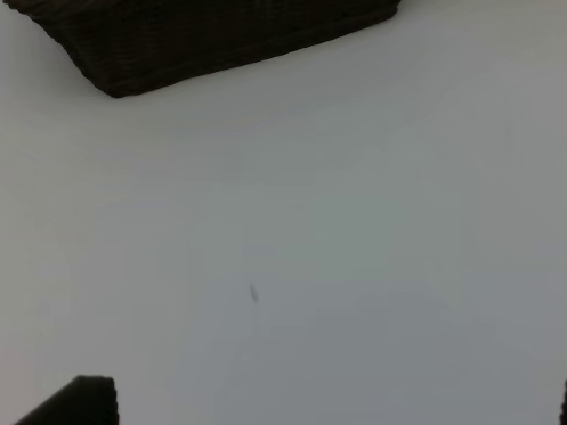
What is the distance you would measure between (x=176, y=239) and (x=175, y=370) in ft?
0.279

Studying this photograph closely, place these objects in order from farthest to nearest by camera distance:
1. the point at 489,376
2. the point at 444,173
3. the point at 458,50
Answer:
the point at 458,50 > the point at 444,173 > the point at 489,376

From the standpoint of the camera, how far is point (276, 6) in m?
0.483

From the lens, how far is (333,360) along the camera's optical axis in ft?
1.237

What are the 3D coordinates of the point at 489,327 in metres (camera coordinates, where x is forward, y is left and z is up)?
(0.384, -0.116, -0.065)

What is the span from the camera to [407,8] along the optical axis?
544 millimetres

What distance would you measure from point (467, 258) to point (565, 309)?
6.1 cm

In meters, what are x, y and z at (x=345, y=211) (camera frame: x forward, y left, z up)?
(0.433, -0.039, 0.001)

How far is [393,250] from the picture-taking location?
415 mm

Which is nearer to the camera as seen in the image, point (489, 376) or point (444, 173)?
point (489, 376)

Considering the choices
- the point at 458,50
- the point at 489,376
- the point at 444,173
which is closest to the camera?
the point at 489,376

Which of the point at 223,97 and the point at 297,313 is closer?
the point at 297,313

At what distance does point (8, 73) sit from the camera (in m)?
0.519

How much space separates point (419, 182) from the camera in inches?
17.48

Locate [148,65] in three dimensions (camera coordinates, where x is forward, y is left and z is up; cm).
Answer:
(48.5, 9.2, 10.1)

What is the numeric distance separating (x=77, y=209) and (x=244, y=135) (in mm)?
119

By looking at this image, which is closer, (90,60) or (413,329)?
(413,329)

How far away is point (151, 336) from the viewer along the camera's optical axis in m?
0.391

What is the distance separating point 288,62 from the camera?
1.689ft

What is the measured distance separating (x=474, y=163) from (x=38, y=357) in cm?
28.9

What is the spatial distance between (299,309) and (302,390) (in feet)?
0.157

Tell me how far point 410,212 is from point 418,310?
0.224ft

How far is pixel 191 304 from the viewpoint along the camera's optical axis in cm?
40.1
